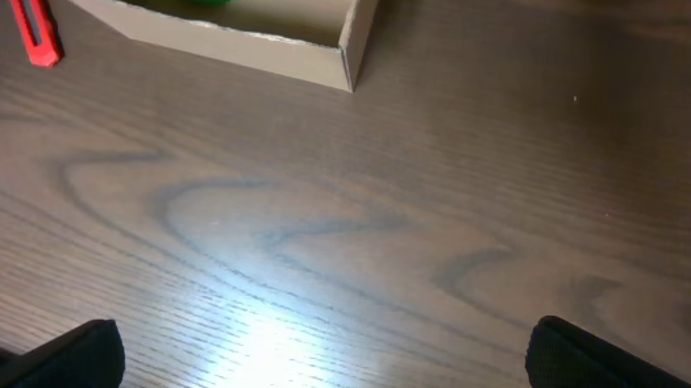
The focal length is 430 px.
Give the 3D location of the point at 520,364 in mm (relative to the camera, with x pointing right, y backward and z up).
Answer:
(129, -320, -126)

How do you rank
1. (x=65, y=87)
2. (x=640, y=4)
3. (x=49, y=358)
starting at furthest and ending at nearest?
1. (x=65, y=87)
2. (x=640, y=4)
3. (x=49, y=358)

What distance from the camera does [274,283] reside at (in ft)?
1.086

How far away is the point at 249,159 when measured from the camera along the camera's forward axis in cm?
33.3

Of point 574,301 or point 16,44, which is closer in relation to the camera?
point 574,301

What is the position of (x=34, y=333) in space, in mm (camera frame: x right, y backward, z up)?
(-261, -341, -117)

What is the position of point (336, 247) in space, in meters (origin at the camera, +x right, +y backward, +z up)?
(-0.008, -0.329, -0.041)

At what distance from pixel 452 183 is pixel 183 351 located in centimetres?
24.9

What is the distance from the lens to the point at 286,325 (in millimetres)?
330

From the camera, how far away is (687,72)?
0.316m

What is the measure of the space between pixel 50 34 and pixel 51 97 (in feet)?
0.167

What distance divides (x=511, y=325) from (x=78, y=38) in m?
0.413

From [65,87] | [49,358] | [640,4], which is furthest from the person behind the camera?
[65,87]

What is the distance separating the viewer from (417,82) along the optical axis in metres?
0.326

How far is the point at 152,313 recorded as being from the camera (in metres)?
0.336

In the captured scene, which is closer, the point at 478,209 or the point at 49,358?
the point at 49,358

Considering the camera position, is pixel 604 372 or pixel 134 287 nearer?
pixel 604 372

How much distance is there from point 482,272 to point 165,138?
0.268 metres

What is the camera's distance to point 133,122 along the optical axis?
1.110ft

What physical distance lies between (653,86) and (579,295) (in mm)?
160

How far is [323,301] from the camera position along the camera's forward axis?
1.079 ft

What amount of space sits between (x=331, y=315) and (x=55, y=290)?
23.1 cm

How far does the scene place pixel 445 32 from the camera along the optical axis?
325 mm
